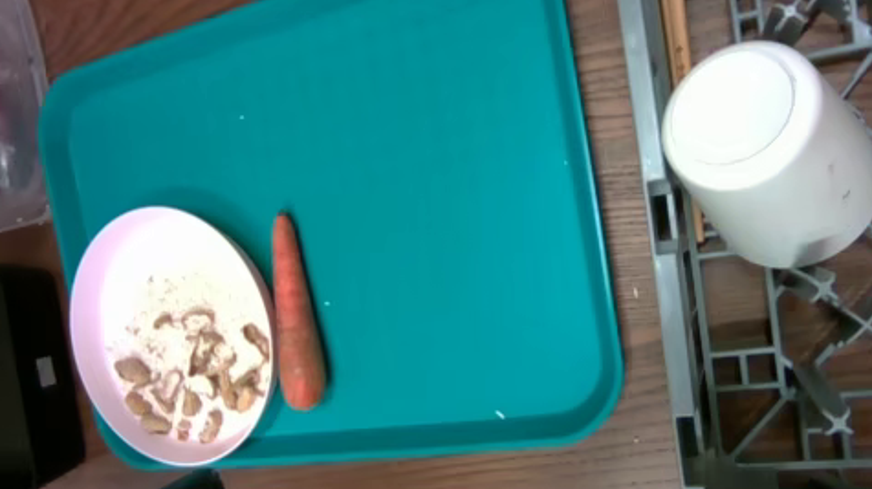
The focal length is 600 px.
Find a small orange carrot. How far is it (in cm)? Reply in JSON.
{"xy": [301, 350], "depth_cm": 38.3}
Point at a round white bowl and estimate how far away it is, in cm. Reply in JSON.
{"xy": [158, 235], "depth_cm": 42.0}
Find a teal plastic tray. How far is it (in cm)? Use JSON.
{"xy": [361, 105], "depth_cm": 37.8}
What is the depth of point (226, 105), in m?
0.41
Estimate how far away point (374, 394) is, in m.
0.40
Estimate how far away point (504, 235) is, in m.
0.36
